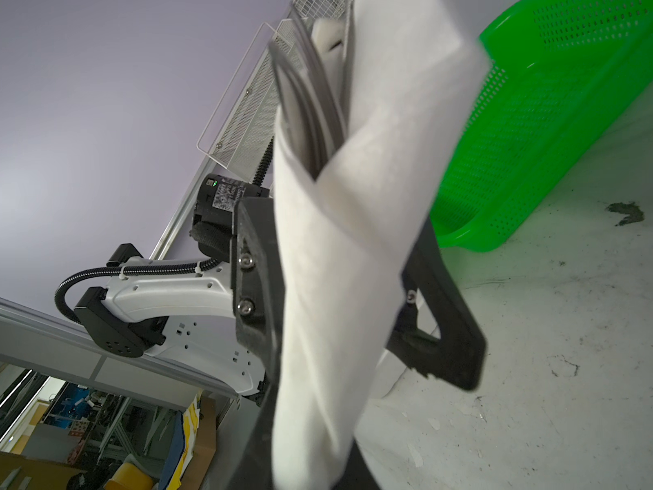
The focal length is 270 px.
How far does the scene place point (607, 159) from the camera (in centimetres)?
36.2

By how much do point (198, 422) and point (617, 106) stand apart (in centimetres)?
106.5

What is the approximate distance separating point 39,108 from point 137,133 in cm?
18.8

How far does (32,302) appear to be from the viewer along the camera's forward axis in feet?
1.930

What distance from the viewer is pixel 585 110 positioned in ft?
1.068

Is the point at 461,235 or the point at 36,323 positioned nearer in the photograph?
the point at 461,235

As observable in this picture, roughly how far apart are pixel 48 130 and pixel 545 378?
925mm

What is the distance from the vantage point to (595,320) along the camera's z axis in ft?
1.000

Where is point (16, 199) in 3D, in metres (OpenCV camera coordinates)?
(-0.685, -0.095, 0.531)

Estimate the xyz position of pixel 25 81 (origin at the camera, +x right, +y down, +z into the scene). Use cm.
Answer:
(-62.1, -31.6, 49.3)

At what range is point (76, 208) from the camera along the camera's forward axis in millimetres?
576

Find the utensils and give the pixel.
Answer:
(305,97)

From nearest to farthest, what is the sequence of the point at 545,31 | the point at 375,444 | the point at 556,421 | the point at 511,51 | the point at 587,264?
1. the point at 556,421
2. the point at 587,264
3. the point at 375,444
4. the point at 545,31
5. the point at 511,51

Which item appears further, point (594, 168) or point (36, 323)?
point (36, 323)

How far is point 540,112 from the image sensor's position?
45.8 cm

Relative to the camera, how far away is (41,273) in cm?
58.1

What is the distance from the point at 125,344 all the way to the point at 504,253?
20.34 inches

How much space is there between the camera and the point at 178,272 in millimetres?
294
